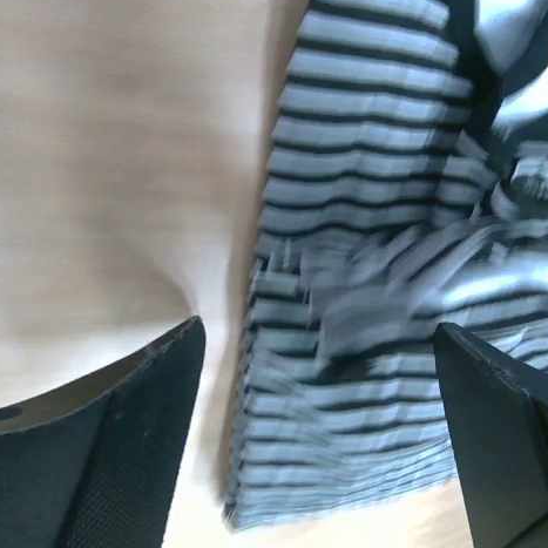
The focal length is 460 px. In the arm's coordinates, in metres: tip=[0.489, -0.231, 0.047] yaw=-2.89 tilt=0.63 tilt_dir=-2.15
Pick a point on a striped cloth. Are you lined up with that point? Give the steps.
Striped cloth: pixel (385, 171)
Going straight down, the gripper lands at: (307, 309)
Offset right in the image ≈ 0.033 m
Offset up in the image ≈ 0.043 m
Image right, in the arm's axes = (cos(yaw), sin(yaw)) = (cos(-2.89), sin(-2.89)) = (-0.969, -0.249)
Image up, in the arm's axes = (-sin(yaw), cos(yaw)) = (0.249, -0.969)
Move = offset right · image right + offset up · image up = 0.033 · (-0.969, -0.249) + 0.043 · (0.249, -0.969) = (-0.021, -0.050) m
Goal = tip + move = (0.489, -0.231) + (-0.021, -0.050) = (0.468, -0.281) m
Distance to move = √((-0.021)² + (-0.050)²) = 0.054 m
Lined up (within 0.02 m)? 0.054 ≥ 0.02, so no
